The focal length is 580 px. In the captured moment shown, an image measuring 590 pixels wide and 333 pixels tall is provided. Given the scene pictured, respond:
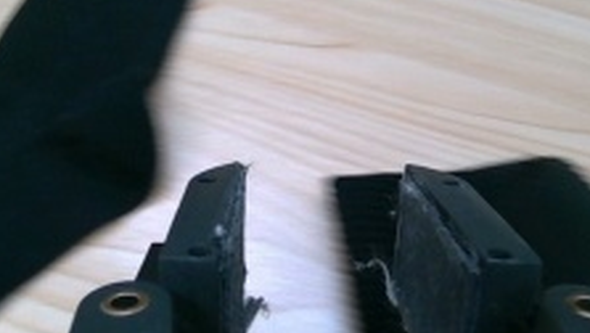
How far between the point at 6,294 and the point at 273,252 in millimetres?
79

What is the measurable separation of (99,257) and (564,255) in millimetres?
138

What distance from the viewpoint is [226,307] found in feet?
0.258

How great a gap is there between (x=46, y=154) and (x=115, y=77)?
1.61 inches

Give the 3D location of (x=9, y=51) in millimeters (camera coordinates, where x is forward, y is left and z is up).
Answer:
(230, 116, 47)

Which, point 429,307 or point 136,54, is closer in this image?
point 429,307

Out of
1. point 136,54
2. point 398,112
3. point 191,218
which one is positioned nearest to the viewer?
point 191,218

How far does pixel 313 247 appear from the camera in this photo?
0.173 meters

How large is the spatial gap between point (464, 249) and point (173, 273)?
0.130ft

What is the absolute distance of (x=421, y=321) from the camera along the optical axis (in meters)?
0.093

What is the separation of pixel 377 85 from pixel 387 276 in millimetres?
79

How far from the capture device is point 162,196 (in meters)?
0.185

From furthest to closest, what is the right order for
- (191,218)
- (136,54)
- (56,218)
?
(136,54)
(56,218)
(191,218)

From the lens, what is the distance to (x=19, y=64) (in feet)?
0.737

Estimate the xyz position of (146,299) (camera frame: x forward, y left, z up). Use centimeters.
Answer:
(7.0, 1.8, -1.7)

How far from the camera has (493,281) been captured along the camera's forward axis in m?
0.074

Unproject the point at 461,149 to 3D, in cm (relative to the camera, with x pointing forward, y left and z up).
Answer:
(19.7, -5.6, 0.6)

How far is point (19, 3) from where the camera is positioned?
250 mm

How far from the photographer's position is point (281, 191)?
7.33 inches

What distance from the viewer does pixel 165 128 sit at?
20.3 centimetres

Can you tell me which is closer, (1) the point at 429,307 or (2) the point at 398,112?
(1) the point at 429,307

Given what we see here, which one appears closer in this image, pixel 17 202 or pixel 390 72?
pixel 17 202

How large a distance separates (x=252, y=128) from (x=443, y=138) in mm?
66
